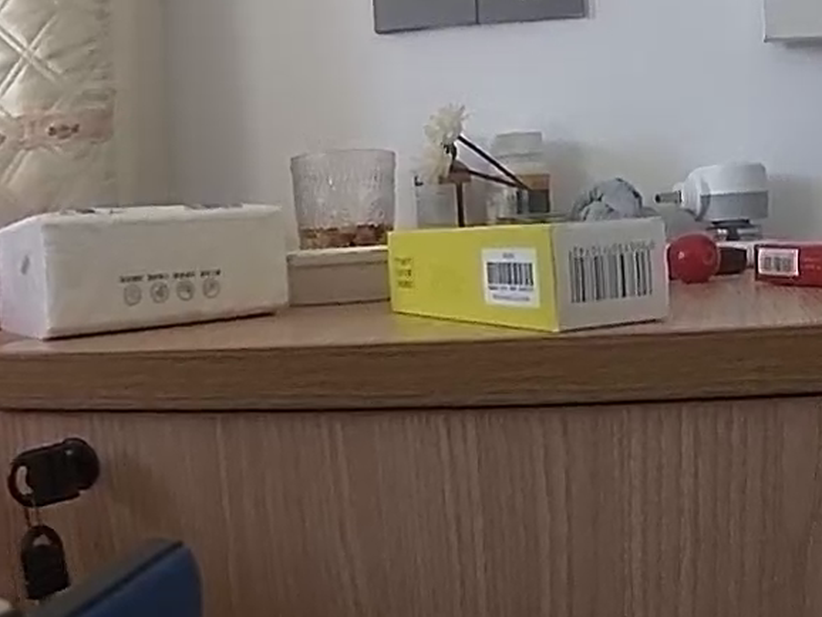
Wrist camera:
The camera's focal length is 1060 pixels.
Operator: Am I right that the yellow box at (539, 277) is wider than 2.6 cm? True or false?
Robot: true
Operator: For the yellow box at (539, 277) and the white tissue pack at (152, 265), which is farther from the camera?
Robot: the white tissue pack
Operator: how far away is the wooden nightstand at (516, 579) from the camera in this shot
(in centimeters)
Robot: 40 cm
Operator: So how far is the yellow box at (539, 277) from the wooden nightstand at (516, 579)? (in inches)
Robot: 5 in
